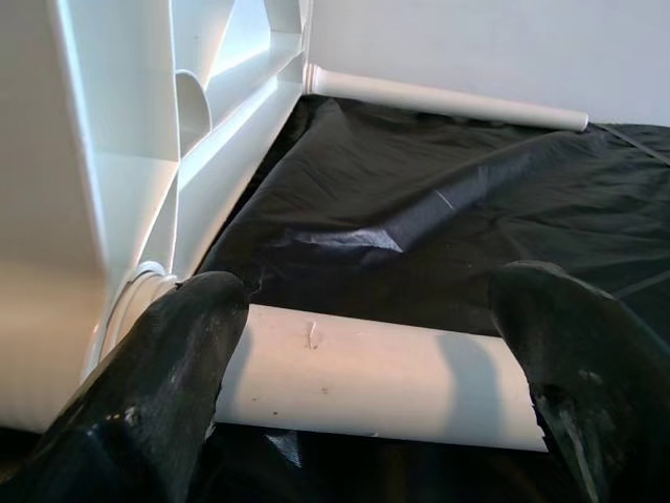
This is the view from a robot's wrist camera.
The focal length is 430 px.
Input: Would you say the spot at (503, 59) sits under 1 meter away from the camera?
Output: Yep.
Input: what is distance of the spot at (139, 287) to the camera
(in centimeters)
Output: About 11.4 centimeters.
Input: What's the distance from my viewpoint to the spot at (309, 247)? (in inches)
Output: About 8.7 inches.
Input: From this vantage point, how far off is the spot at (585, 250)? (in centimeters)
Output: About 26.2 centimeters.
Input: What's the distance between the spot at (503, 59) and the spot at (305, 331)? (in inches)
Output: About 22.1 inches.
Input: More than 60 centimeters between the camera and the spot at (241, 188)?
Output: Nope.
